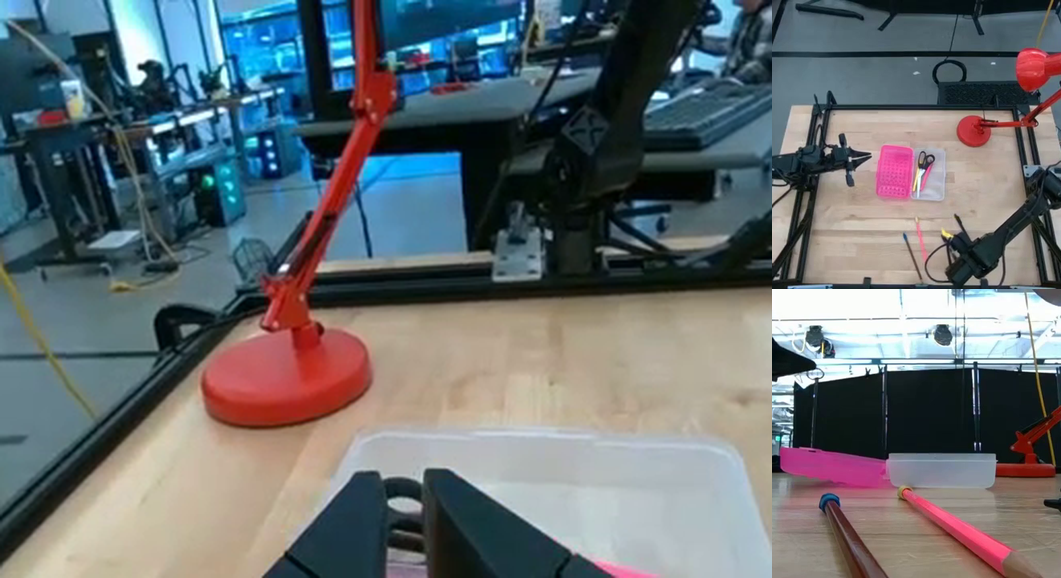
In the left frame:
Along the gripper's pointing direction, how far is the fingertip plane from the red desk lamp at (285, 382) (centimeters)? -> about 41.9 cm
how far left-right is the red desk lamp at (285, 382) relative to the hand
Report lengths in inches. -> left by 2.1 in
